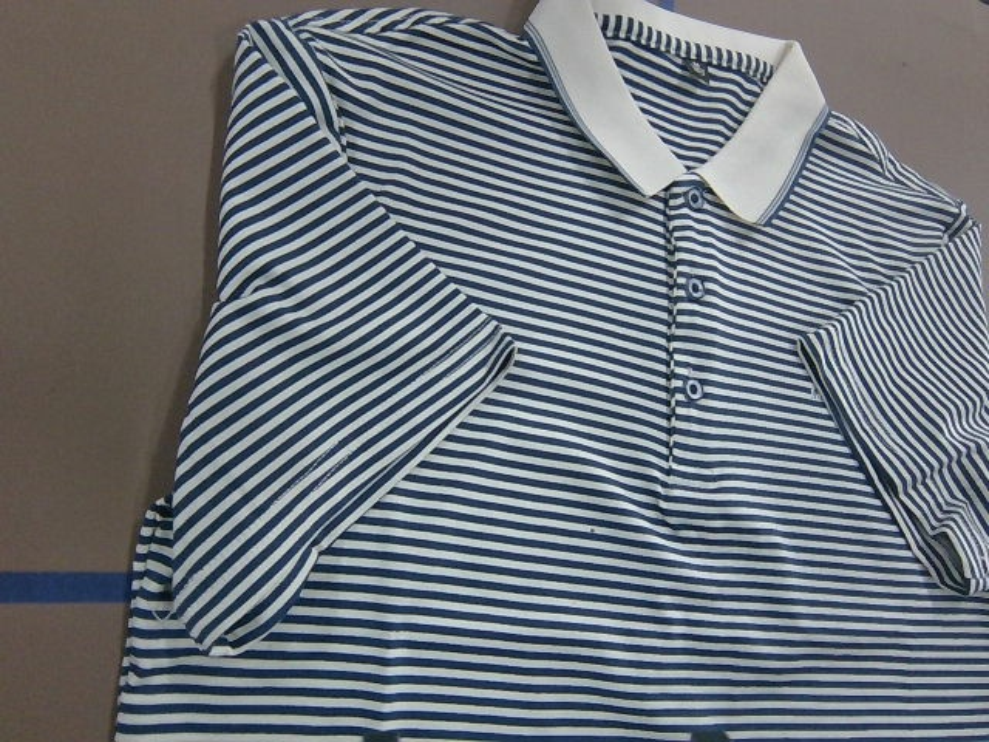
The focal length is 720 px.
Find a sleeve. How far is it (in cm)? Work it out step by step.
Pixel: (345, 354)
Endpoints: (205, 331), (506, 375)
Span in the image = sqrt((506 - 205)^2 + (375 - 331)^2) = 304 px
Physical span ≈ 12.0 cm
Distance = focal length * physical span / span in the image = 720 * 12.0 / 304 = 28.4 cm
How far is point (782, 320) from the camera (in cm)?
38.0
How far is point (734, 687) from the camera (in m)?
0.322
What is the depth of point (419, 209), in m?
0.315
